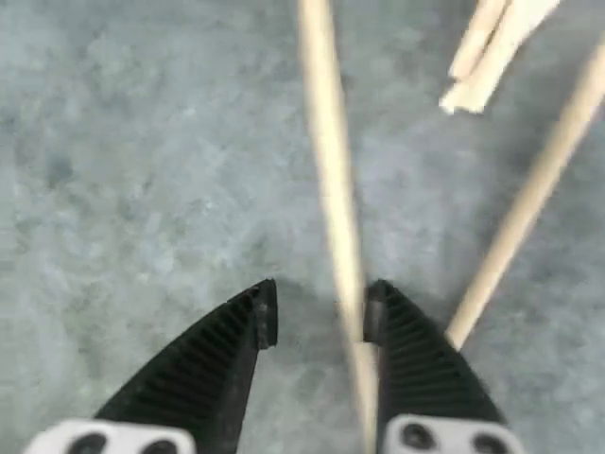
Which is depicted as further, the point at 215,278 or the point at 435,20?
the point at 215,278

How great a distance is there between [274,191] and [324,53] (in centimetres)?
4.0

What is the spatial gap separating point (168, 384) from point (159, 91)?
7.1 cm

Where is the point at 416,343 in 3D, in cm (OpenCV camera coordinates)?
(2.8, 2.8, 10.1)

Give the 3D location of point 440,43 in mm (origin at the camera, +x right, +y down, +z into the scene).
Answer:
(37, -46, 111)

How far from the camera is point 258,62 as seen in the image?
0.357 feet

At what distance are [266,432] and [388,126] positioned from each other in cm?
11.7

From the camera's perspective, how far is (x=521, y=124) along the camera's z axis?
0.121m

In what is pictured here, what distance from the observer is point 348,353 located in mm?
149

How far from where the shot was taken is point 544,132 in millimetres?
122

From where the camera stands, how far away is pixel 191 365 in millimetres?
97

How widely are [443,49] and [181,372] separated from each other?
0.101 metres

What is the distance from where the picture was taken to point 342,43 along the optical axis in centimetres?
10.9

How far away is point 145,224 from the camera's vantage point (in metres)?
0.126

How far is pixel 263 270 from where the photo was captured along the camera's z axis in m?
0.136

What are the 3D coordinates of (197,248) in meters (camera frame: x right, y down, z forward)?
(-0.031, 0.008, 0.131)

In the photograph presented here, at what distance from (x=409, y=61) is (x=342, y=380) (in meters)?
0.107

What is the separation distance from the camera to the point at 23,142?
11.3cm
